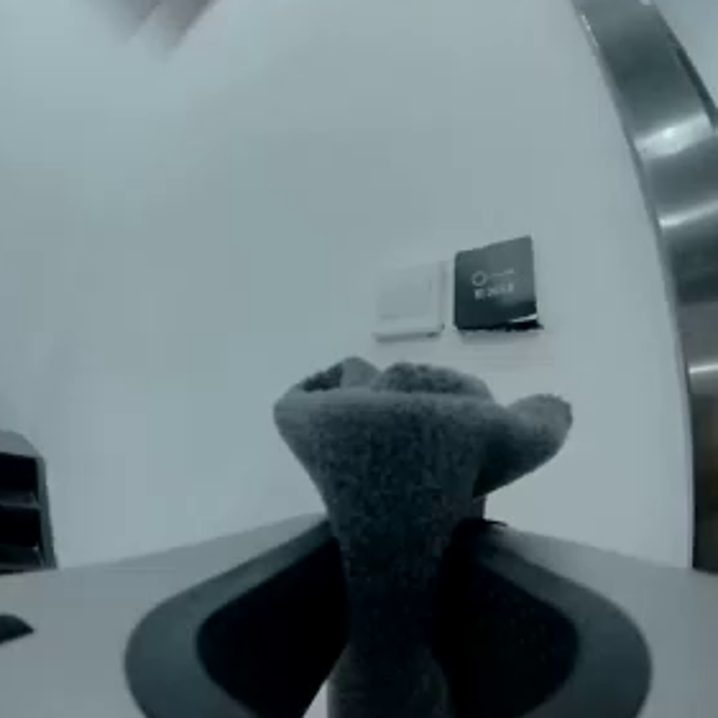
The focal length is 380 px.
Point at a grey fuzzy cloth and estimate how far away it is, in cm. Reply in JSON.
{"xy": [410, 443], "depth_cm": 7.6}
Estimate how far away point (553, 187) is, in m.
0.357
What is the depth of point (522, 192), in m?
0.376
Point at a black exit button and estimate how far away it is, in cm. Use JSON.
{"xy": [496, 284], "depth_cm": 36.0}
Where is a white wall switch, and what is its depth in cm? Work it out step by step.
Location: (410, 302)
Opposite edges: (412, 267), (412, 338)
Span in the image = 338 - 267 = 71 px
Real span ≈ 8.1 cm
Distance = focal length * real span / span in the image = 380 * 8.1 / 71 = 43.4 cm
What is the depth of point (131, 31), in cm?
233.9
